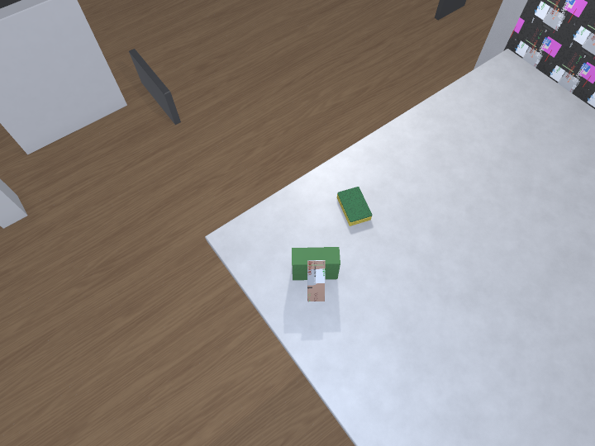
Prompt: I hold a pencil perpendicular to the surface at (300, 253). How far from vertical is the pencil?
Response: 0°

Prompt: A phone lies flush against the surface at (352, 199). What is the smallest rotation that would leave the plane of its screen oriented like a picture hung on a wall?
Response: 90°

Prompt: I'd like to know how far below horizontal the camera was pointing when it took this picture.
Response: 61°

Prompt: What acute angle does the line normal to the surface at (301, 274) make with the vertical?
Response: 90°

